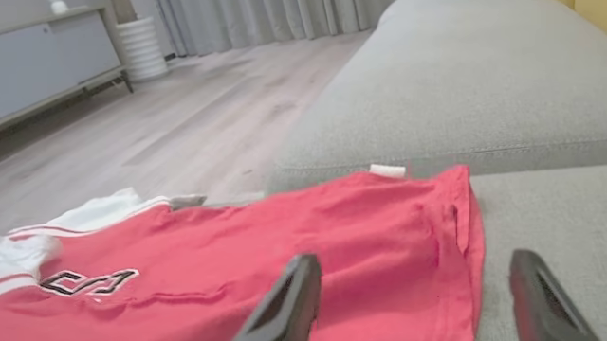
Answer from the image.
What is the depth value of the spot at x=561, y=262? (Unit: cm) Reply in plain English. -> The camera sees the spot at x=561, y=262 at a depth of 23.2 centimeters.
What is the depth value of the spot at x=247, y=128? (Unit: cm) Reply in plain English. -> The camera sees the spot at x=247, y=128 at a depth of 196.7 centimeters.
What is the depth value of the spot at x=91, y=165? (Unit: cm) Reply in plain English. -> The camera sees the spot at x=91, y=165 at a depth of 198.8 centimeters.
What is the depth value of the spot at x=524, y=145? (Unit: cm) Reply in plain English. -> The camera sees the spot at x=524, y=145 at a depth of 49.1 centimeters.
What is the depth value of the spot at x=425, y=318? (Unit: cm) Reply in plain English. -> The camera sees the spot at x=425, y=318 at a depth of 20.7 centimeters.
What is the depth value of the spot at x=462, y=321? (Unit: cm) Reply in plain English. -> The camera sees the spot at x=462, y=321 at a depth of 19.9 centimeters.
